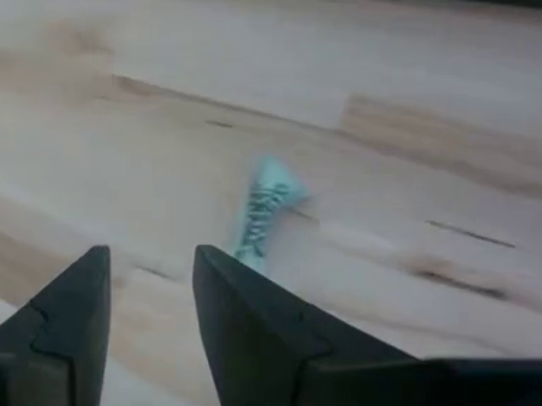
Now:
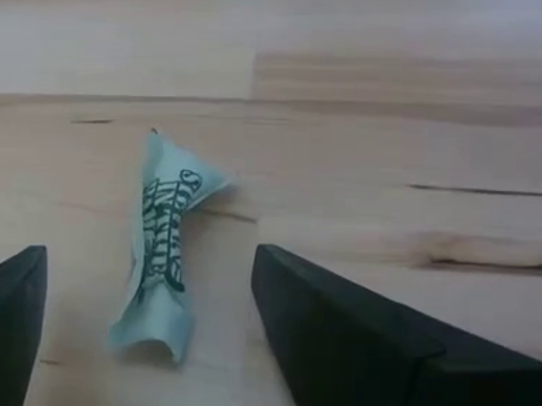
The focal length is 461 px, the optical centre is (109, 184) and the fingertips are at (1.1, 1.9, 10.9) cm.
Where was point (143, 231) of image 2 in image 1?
[245, 216]
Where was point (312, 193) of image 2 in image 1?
[361, 212]
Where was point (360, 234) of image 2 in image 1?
[383, 246]
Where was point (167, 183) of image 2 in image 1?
[266, 189]
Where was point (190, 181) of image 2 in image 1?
[282, 191]
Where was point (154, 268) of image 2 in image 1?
[248, 241]
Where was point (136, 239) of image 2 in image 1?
[240, 220]
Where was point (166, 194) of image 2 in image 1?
[264, 197]
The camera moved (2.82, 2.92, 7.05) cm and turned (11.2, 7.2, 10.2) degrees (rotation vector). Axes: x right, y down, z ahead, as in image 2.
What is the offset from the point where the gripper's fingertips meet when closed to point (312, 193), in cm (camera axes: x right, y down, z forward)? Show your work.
Match in image 1: (361, 212)
Lens distortion: small
With the camera's turn undone = (361, 212) rotated by (-11.2, -7.2, -10.2) degrees = (304, 261)
Shift in y = 261 − 193 = 68 px
Pixels from centre = 261 − 184 = 77 px
Depth = (focal length × move down − pixels from centre × move ahead) ÷ shift = (461 × 2.92 − 77 × 7.05) ÷ 68 = (1346.12 − 542.85) ÷ 68 = 803.27 ÷ 68 = 11.8 cm
Right of the camera = (x − centre x) × depth ÷ focal length = (312 − 109) × 11.8 ÷ 461 = 5.2 cm
Down from the camera = (y − centre y) × depth ÷ focal length = (193 − 184) × 11.8 ÷ 461 = 0.2 cm
From the fingertips = (right, down, depth) − fingertips = (5.2, 0.2, 11.8) − (1.1, 1.9, 10.9) = (4.1, -1.7, 0.9) cm
Between the fingers? no
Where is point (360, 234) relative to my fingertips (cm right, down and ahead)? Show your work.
Match in image 1: (383, 246)
Lens distortion: small
With the camera's turn undone = (383, 246) rotated by (-11.2, -7.2, -10.2) degrees = (332, 290)
Shift in y = 290 − 234 = 56 px
Pixels from centre = 290 − 184 = 106 px
Depth = (focal length × move down − pixels from centre × move ahead) ÷ shift = (461 × 2.92 − 106 × 7.05) ÷ 56 = (1346.12 − 747.3) ÷ 56 = 598.82 ÷ 56 = 10.7 cm
Right of the camera = (x − centre x) × depth ÷ focal length = (360 − 109) × 10.7 ÷ 461 = 5.8 cm
Down from the camera = (y − centre y) × depth ÷ focal length = (234 − 184) × 10.7 ÷ 461 = 1.2 cm
From the fingertips = (right, down, depth) − fingertips = (5.8, 1.2, 10.7) − (1.1, 1.9, 10.9) = (4.7, -0.7, -0.2) cm
Between the fingers? maybe
